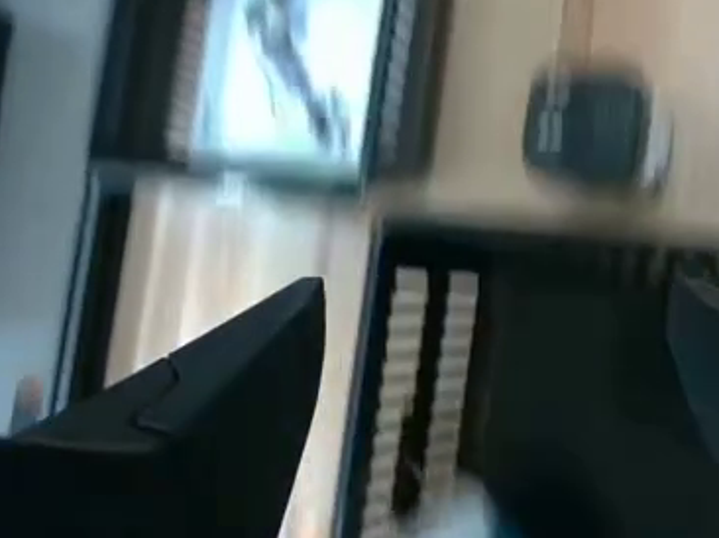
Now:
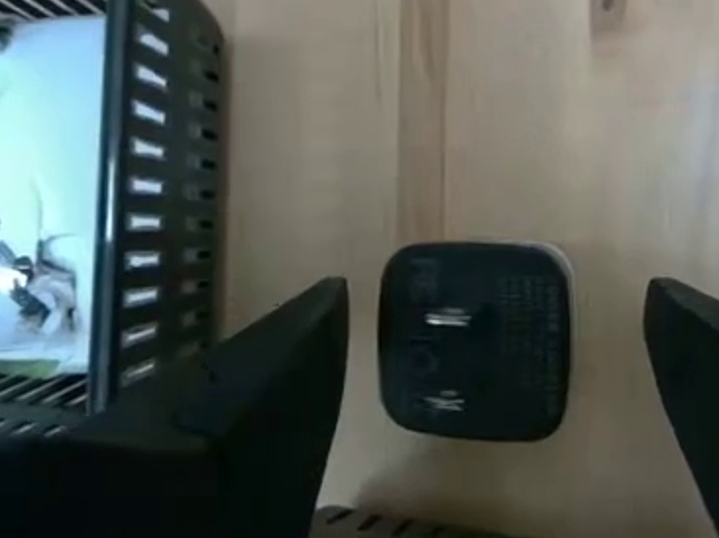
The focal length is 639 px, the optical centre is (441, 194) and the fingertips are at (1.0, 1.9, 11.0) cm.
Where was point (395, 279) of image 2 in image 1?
[539, 95]
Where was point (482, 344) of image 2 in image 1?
[588, 130]
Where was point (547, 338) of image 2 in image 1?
[629, 127]
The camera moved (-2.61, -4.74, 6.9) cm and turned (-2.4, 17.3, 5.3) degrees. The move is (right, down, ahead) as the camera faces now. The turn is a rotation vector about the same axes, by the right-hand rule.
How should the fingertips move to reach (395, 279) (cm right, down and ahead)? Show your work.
In image 1: (539, 95)
Lens distortion: small
With the camera's turn undone = (539, 95) rotated by (2.4, -17.3, -5.3) degrees = (334, 67)
Shift in y = 67 - 279 = -212 px
Pixels from centre = 67 - 194 = -127 px
Depth = (focal length * move down - pixels from centre * move ahead) / shift = (639 * (-4.74) - (-127) * 6.9) / (-212) = (-3028.86 - (-876.3)) / (-212) = -2152.56 / (-212) = 10.2 cm
Right of the camera = (x - centre x) * depth / focal length = (395 - 441) * 10.2 / 639 = -0.7 cm
Down from the camera = (y - centre y) * depth / focal length = (279 - 194) * 10.2 / 639 = 1.4 cm
Offset = (right, down, depth) - fingertips = (-0.7, 1.4, 10.2) - (1.0, 1.9, 11.0) = (-1.7, -0.5, -0.8) cm
Between the fingers? yes
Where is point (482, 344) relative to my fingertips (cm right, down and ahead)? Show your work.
In image 1: (588, 130)
Lens distortion: small
With the camera's turn undone = (588, 130) rotated by (2.4, -17.3, -5.3) degrees = (385, 100)
Shift in y = 100 - 344 = -244 px
Pixels from centre = 100 - 194 = -94 px
Depth = (focal length * move down - pixels from centre * move ahead) / shift = (639 * (-4.74) - (-94) * 6.9) / (-244) = (-3028.86 - (-648.6)) / (-244) = -2380.26 / (-244) = 9.8 cm
Right of the camera = (x - centre x) * depth / focal length = (482 - 441) * 9.8 / 639 = 0.6 cm
Down from the camera = (y - centre y) * depth / focal length = (344 - 194) * 9.8 / 639 = 2.3 cm
Offset = (right, down, depth) - fingertips = (0.6, 2.3, 9.8) - (1.0, 1.9, 11.0) = (-0.4, 0.4, -1.2) cm
Between the fingers? yes
